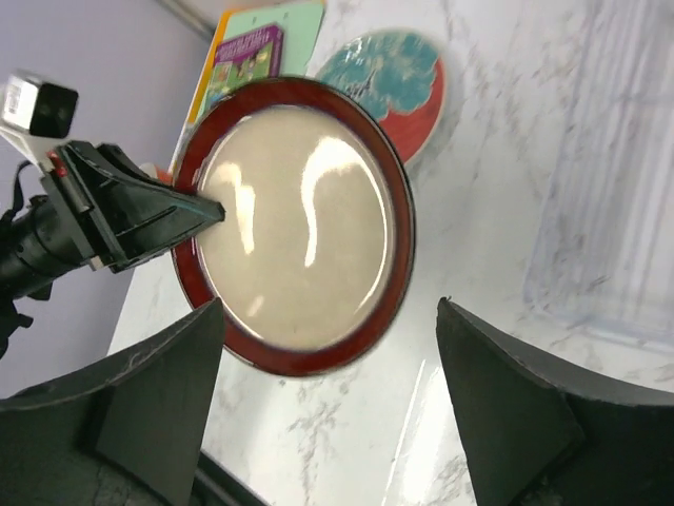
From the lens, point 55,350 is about 29.3 inches away.
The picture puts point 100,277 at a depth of 30.7 inches.
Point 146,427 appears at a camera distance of 3.4 inches.
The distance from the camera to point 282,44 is 25.6 inches.
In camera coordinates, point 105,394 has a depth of 2.9 inches.
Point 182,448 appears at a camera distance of 4.2 inches.
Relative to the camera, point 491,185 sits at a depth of 16.8 inches.
